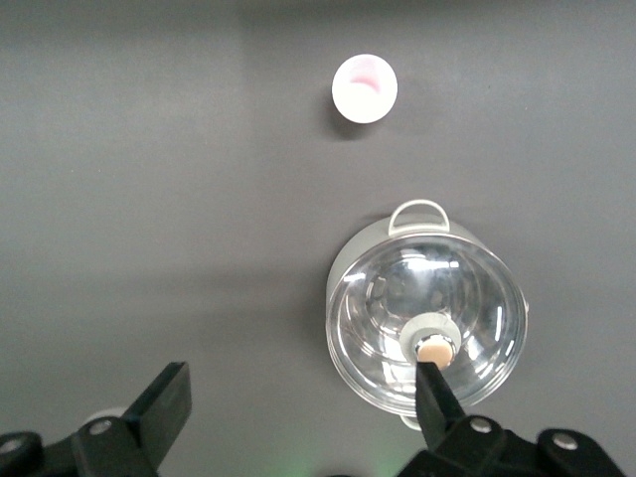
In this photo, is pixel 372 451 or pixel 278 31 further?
pixel 372 451

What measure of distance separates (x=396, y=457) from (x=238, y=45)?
704 mm

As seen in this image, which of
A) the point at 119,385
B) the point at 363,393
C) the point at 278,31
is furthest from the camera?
the point at 119,385

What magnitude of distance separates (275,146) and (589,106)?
43.7 cm

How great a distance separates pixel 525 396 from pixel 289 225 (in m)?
0.47

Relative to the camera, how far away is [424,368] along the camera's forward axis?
14.1 centimetres

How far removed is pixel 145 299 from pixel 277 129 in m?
0.34

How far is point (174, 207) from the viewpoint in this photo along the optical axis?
1.903 feet

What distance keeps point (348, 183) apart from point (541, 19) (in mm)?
331

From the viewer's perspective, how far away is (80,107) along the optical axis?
0.55m

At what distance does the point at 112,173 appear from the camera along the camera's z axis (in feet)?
1.88

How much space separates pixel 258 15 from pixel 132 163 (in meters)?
0.28

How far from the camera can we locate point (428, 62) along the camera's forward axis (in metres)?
0.52

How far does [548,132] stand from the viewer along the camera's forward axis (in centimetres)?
53.2

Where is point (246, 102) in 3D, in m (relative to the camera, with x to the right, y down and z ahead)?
(-0.104, -0.194, 0.542)

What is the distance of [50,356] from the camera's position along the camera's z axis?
25.43 inches

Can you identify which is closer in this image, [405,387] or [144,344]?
[405,387]

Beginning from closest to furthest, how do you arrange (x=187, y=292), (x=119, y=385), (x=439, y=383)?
(x=439, y=383), (x=187, y=292), (x=119, y=385)

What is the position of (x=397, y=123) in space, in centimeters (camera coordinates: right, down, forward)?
(10.8, -16.4, 54.0)

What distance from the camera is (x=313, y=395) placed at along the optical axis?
2.101ft

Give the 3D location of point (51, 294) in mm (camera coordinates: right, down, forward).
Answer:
(-440, 89, 621)

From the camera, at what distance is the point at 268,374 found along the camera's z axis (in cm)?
63.6

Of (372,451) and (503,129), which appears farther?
(372,451)
